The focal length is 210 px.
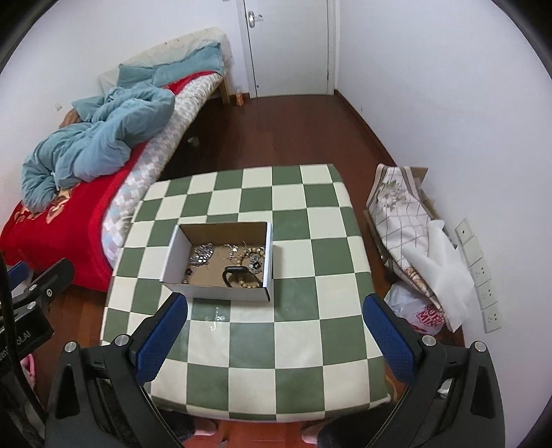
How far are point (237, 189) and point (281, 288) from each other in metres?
0.280

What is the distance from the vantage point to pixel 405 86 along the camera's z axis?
780 millimetres

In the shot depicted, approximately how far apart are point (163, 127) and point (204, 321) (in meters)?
0.797

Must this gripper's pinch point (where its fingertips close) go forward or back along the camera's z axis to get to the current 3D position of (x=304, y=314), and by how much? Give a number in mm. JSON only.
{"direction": "forward", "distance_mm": 212}

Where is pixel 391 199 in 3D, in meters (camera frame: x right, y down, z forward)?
(0.459, -0.139, 0.737)

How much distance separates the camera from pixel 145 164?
0.645 metres

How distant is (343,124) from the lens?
5.164 feet

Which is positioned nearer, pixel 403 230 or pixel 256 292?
pixel 256 292

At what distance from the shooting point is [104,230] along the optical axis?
1.519 feet

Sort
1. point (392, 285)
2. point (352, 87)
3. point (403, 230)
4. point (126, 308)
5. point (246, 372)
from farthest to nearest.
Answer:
point (352, 87) → point (392, 285) → point (403, 230) → point (126, 308) → point (246, 372)

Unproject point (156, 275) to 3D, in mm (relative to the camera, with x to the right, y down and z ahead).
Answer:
(-254, 88, 401)

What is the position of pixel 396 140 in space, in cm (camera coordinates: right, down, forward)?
(73.9, -57.4, 104.8)

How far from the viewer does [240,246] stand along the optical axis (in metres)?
0.425

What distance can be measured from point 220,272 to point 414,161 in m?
1.089

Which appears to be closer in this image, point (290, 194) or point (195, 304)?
point (195, 304)

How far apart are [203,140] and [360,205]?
129.1 cm

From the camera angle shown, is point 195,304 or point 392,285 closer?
point 195,304

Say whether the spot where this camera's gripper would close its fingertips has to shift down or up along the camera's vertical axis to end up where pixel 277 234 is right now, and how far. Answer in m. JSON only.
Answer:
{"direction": "up", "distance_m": 0.036}

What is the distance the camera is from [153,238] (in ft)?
1.497

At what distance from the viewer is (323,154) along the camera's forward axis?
4.334ft

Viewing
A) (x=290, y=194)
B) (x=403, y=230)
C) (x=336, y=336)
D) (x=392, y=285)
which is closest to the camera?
(x=336, y=336)

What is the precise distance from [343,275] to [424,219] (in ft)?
1.989

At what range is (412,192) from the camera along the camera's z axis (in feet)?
2.462

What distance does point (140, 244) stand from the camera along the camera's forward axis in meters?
0.449

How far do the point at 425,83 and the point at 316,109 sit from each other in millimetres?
1290

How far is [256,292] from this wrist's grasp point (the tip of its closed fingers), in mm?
200

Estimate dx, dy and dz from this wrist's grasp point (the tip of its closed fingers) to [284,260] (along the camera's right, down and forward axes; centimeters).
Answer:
(1.8, 1.2, 27.4)
